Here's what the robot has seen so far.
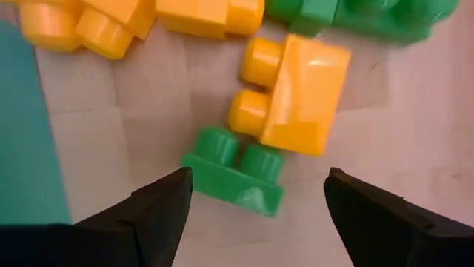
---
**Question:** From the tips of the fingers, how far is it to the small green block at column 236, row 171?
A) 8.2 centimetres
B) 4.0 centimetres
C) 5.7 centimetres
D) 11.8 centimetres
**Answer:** B)

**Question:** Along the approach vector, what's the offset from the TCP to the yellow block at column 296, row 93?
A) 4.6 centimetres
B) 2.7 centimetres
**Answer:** A)

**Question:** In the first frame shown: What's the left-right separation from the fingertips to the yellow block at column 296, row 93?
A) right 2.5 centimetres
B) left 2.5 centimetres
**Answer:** A)

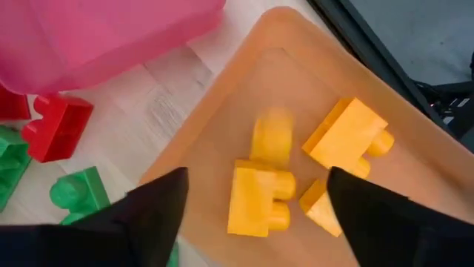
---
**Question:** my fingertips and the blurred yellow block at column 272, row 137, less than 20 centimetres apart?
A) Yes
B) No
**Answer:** A)

